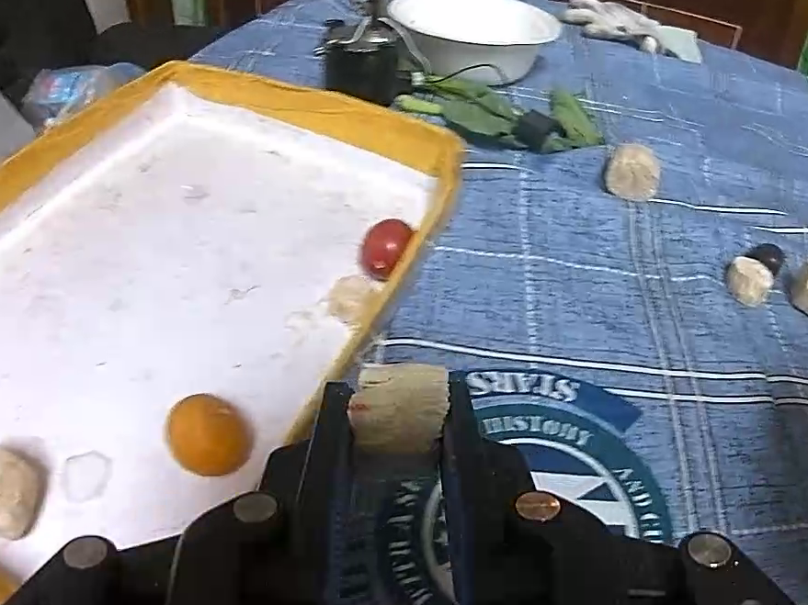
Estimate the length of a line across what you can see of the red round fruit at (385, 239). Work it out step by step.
True size ≈ 3.0 cm
Endpoints: (369, 273), (396, 219)
Size in the image = sqrt((396 - 369)^2 + (273 - 219)^2) = 60 px
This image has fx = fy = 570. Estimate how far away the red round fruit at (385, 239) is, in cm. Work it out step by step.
Distance from the camera = focal length * true size / size in the image = 570 * 3.0 / 60 = 28.5 cm
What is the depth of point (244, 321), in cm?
26.0
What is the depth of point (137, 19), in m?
1.251
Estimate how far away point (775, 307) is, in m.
0.288
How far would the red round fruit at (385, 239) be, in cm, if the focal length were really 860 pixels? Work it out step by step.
Distance from the camera = focal length * true size / size in the image = 860 * 3.0 / 60 = 43.0 cm
